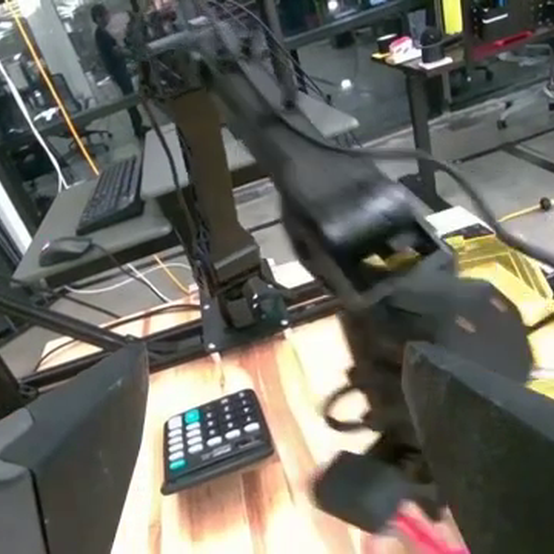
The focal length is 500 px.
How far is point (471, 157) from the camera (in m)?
3.077
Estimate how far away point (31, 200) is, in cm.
358.8
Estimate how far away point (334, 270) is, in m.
0.322
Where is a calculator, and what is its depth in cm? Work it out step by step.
Location: (216, 436)
Edges: (165, 456), (264, 421)
Span in pixels = √((264 - 165)² + (456 - 421)²) = 105 px
True span ≈ 11.2 cm
Depth = focal length · true span / span in pixels = 500 · 11.2 / 105 = 53.3 cm
